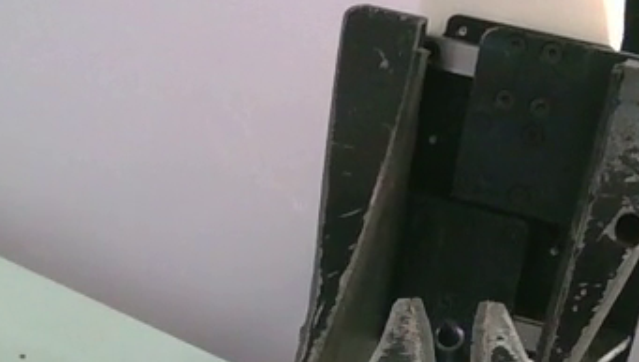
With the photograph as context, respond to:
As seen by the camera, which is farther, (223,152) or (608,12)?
(223,152)

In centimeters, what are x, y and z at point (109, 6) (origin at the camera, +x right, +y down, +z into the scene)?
(-19.3, -16.4, 82.2)

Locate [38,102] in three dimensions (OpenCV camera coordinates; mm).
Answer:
(-266, -75, 849)

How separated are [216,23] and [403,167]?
62.7cm

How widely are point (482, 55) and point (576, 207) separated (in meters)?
0.048

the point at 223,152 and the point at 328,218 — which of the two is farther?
the point at 223,152

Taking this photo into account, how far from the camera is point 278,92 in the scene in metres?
0.813

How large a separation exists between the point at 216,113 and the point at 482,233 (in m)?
0.624

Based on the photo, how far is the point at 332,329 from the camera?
0.614ft

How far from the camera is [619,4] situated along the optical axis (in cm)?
21.9

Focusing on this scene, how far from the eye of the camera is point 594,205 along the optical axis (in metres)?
0.190

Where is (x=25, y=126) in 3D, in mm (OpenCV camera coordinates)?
(-280, -52, 855)

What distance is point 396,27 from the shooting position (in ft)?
0.688

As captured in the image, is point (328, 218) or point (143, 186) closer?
point (328, 218)

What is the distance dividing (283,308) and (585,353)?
2.207 feet

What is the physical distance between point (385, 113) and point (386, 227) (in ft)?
0.097

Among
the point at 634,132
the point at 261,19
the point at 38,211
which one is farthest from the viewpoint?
the point at 38,211

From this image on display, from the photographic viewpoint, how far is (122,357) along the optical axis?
749 millimetres

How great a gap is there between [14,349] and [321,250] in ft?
1.852

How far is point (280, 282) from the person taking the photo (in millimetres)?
848

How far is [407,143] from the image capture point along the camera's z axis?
0.213 meters

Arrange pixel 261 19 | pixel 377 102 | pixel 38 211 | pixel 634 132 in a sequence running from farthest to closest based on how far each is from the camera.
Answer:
1. pixel 38 211
2. pixel 261 19
3. pixel 377 102
4. pixel 634 132

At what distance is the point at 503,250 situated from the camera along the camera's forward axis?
222 millimetres
